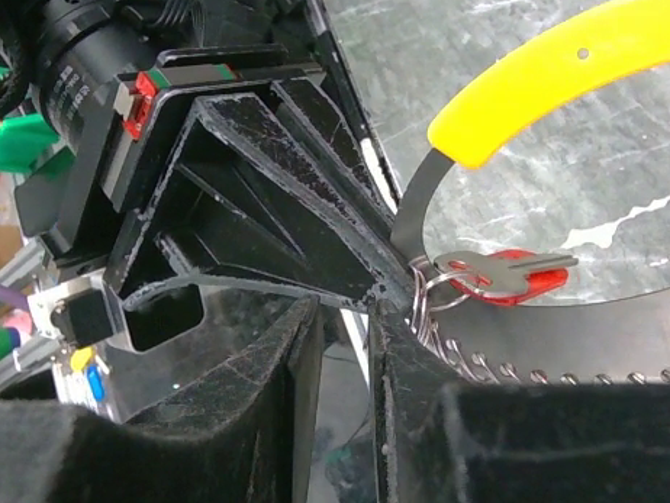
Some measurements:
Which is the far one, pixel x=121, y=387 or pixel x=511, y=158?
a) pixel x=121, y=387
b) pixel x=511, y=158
a)

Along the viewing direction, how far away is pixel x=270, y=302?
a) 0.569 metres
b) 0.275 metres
a)

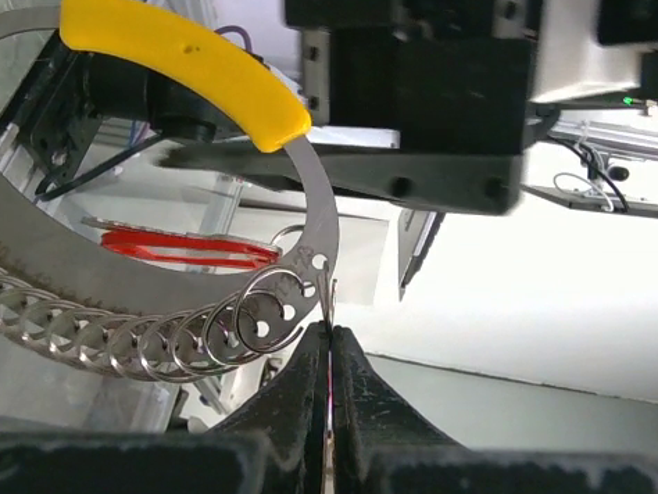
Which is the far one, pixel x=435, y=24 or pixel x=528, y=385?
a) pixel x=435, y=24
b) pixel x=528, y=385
b)

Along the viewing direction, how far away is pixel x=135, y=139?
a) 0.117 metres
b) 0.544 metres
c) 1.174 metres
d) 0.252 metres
b)

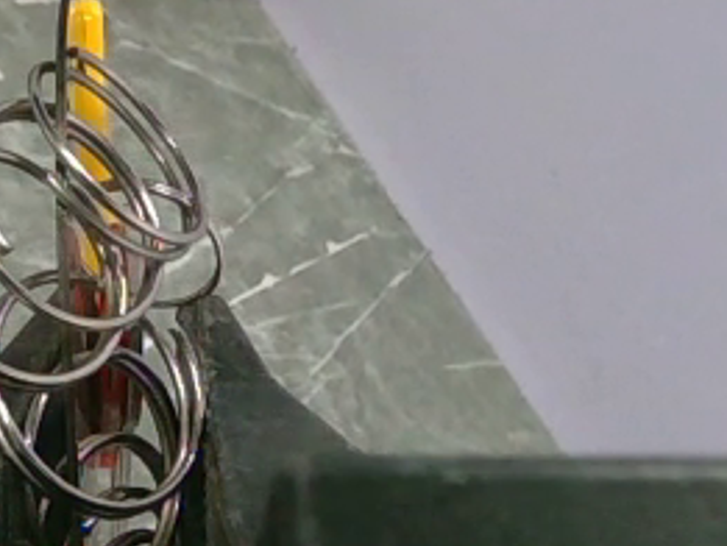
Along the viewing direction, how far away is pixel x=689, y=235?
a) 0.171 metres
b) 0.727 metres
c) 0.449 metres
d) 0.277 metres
b)

